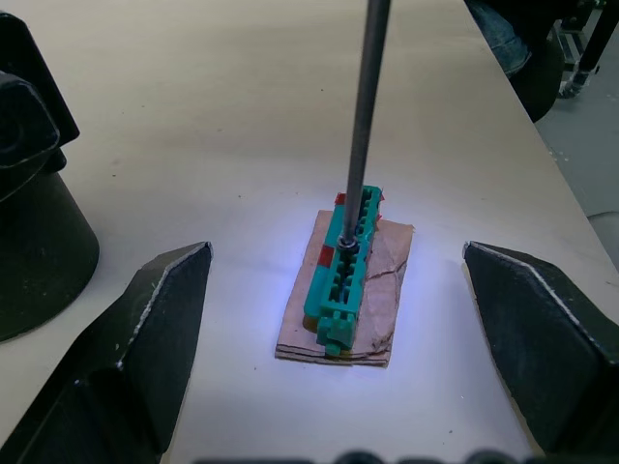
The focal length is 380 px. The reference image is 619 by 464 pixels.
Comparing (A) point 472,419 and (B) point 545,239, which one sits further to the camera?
(B) point 545,239

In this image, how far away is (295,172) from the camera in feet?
0.455

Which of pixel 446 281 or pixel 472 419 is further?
pixel 446 281

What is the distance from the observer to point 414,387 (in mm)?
86

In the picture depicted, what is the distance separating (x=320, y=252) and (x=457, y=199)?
0.182 feet

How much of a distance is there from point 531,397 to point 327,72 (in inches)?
6.71

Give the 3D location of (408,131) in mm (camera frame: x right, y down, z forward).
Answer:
(40, -39, 154)

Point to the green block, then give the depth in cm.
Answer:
(343, 272), 9.6 cm

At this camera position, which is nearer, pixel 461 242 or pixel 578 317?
pixel 578 317

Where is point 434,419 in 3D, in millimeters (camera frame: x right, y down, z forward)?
(27, 41, 81)

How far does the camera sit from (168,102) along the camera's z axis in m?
0.179

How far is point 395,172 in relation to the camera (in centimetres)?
13.6

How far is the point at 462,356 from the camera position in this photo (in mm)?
90

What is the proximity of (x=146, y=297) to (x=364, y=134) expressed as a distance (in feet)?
0.162

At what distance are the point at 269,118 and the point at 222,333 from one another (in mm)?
102

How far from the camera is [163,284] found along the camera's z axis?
7.3 centimetres

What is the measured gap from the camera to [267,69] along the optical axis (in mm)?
201

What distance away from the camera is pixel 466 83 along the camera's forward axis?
0.182m
